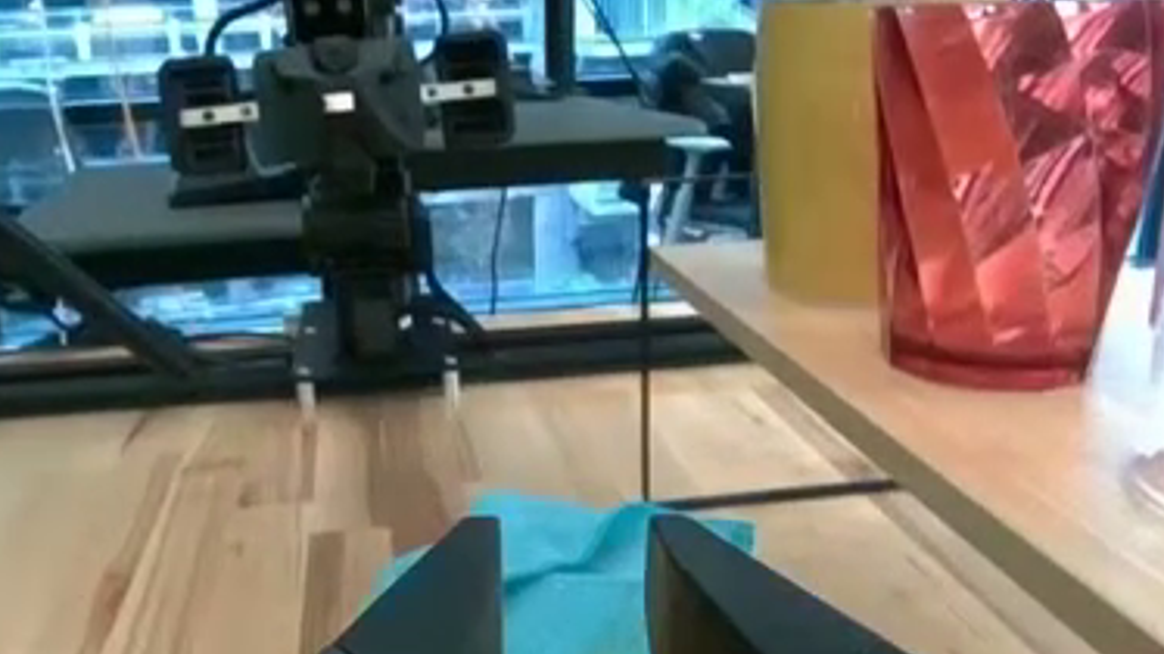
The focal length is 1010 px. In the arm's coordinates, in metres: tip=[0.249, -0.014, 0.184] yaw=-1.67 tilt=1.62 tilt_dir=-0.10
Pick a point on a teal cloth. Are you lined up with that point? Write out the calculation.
Teal cloth: at (571, 549)
Going straight down, the gripper lands: below the image
Gap right in the image ≈ 0.023 m
Gap up in the image ≈ 0.330 m
Image right, in the arm's axes = (cos(yaw), sin(yaw)) = (cos(-1.67), sin(-1.67)) = (-0.099, -0.995)
Image up, in the arm's axes = (-sin(yaw), cos(yaw)) = (0.995, -0.099)
Move = gap right × image right + gap up × image up = 0.023 × (-0.099, -0.995) + 0.330 × (0.995, -0.099) = (0.326, -0.056) m
Goal = tip + move = (0.249, -0.014) + (0.326, -0.056) = (0.575, -0.070) m
Length of the move = √(0.326² + (-0.056)²) = 0.331 m
Lined up (within 0.02 m)? 0.331 ≥ 0.02, so no
